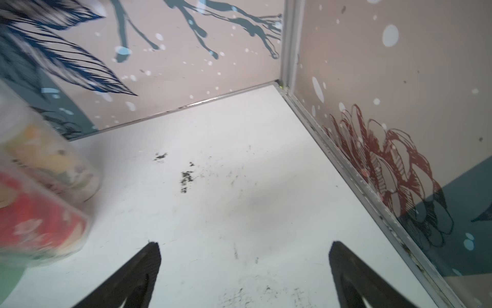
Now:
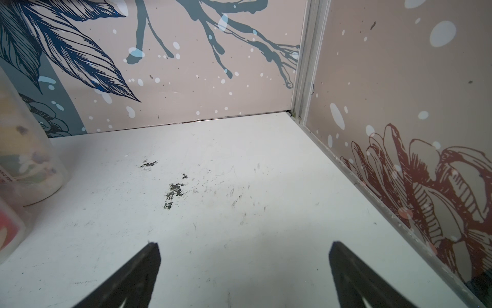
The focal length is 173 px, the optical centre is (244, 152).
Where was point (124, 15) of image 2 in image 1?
[102, 16]
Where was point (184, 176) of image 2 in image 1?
[191, 164]
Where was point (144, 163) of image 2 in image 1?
[157, 156]
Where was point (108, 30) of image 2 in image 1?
[91, 33]
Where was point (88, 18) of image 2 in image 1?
[69, 25]
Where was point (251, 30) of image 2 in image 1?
[230, 7]
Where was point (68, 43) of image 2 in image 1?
[58, 53]
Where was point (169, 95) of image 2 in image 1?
[162, 85]
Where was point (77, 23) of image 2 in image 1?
[60, 32]
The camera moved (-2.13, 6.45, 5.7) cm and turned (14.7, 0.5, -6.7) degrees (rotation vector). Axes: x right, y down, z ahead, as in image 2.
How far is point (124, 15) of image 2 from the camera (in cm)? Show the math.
In image 1: (102, 16)
Lens distortion: small, but non-square pixels can throw off triangulation
Depth ≈ 34.7 cm
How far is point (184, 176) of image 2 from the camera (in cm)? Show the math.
In image 1: (191, 164)
Lens distortion: small
With the camera's turn undone = (191, 164) rotated by (-14.7, -0.5, 6.7) degrees = (183, 204)
Shift in y = 204 − 176 = 28 px
Pixels from centre = 204 − 152 = 52 px
Depth = (focal length × move down − pixels from centre × move ahead) ÷ shift = (173 × 6.45 − 52 × 5.7) ÷ 28 = (1115.85 − 296.4) ÷ 28 = 819.45 ÷ 28 = 29.3 cm
